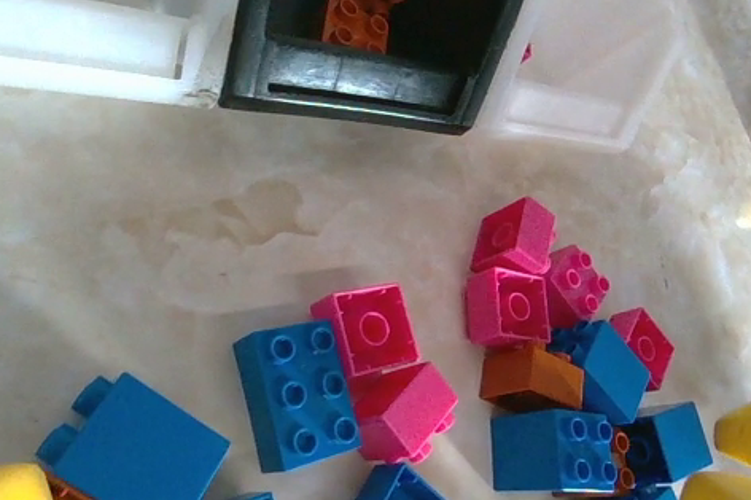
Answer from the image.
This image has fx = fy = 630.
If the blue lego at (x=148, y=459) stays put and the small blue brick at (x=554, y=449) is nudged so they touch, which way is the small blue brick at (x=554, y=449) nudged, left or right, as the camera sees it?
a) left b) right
a
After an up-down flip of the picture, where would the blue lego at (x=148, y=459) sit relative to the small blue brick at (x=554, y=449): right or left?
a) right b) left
b
